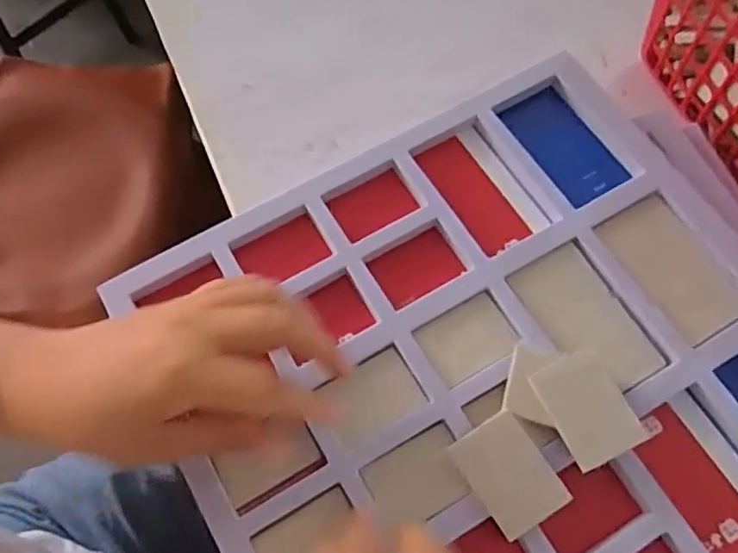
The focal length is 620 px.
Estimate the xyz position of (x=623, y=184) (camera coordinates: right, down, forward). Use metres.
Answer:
(0.161, -0.058, 0.400)

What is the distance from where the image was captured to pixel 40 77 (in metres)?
0.724

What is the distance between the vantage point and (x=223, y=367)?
26.9cm

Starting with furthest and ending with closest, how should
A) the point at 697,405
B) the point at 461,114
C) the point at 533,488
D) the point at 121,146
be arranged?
the point at 121,146 > the point at 461,114 > the point at 697,405 > the point at 533,488

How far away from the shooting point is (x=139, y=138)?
70.4cm

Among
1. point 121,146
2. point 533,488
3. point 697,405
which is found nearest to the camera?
point 533,488

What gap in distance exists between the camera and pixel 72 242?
66.0 centimetres

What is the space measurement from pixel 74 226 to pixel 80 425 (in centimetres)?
45.8

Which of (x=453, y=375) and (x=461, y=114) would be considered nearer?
(x=453, y=375)

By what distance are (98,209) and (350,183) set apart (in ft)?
1.297

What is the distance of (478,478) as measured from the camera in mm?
318

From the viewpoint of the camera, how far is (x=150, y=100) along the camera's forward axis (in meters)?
0.720

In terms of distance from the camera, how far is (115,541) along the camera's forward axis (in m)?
0.420

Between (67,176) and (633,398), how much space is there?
61.1 centimetres

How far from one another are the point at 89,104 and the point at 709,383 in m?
0.686

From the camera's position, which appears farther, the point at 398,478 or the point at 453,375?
the point at 453,375

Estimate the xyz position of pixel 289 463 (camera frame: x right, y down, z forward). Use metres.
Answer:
(-0.043, 0.100, 0.330)

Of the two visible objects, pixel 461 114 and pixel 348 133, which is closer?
pixel 461 114

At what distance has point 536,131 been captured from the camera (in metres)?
0.422

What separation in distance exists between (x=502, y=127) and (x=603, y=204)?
8.2cm

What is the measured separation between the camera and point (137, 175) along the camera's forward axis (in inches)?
27.18

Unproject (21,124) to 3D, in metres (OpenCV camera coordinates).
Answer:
(-0.400, -0.175, 0.698)

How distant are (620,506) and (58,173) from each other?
63.5 cm
